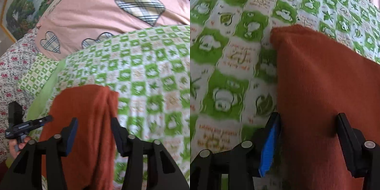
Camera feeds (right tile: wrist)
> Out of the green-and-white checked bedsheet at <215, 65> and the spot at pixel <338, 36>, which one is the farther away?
The spot at pixel <338, 36>
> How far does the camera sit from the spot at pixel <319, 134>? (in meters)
About 0.112 m
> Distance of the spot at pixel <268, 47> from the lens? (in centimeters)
About 17.6 cm
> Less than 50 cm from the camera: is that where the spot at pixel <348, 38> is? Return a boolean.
True
